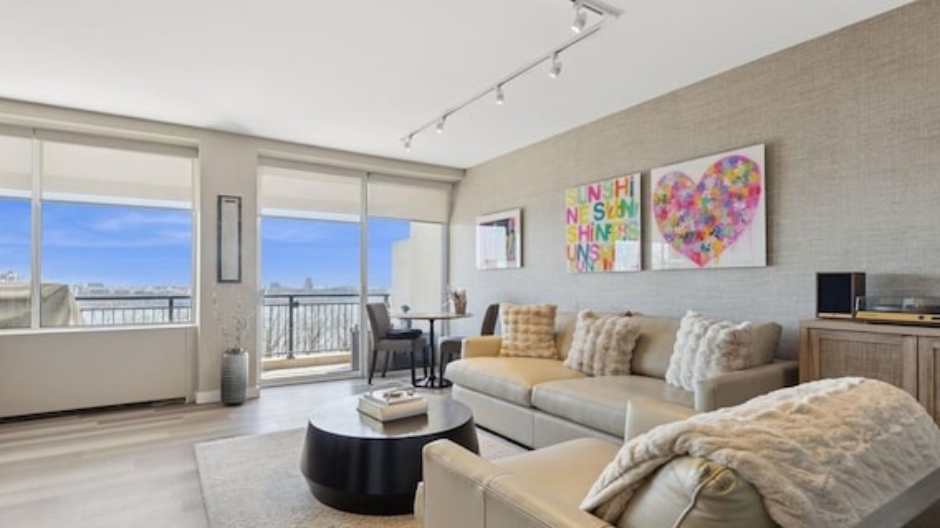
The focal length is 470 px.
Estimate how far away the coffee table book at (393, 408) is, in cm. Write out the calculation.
Edge pixels: (357, 408), (428, 408)
Actual size ≈ 39.3 cm
Size in the image = 428 - 357 = 71 px
Depth = focal length · actual size / size in the image = 470 · 39.3 / 71 = 260.2 cm
